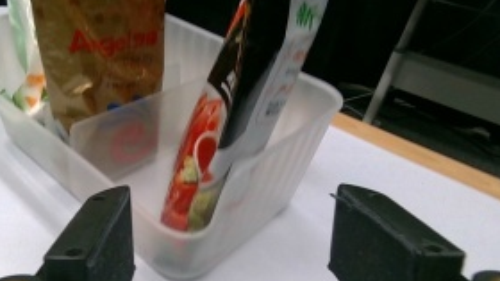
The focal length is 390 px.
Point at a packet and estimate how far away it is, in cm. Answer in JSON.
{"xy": [256, 68], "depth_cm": 15.0}
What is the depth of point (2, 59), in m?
0.295
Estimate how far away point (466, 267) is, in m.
0.272
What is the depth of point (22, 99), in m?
0.289
